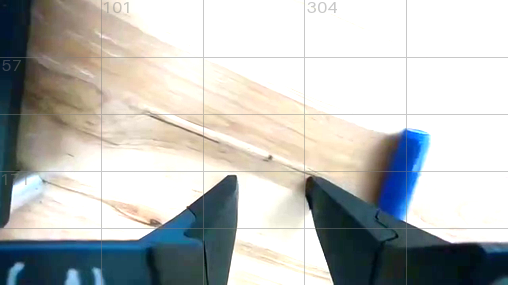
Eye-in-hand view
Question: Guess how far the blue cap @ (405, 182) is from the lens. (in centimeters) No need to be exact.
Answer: It's 9cm away.

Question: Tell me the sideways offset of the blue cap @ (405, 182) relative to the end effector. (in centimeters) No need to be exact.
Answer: For the blue cap @ (405, 182): 5cm right.

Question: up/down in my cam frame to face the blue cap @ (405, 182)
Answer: Go up to aim at the blue cap @ (405, 182).

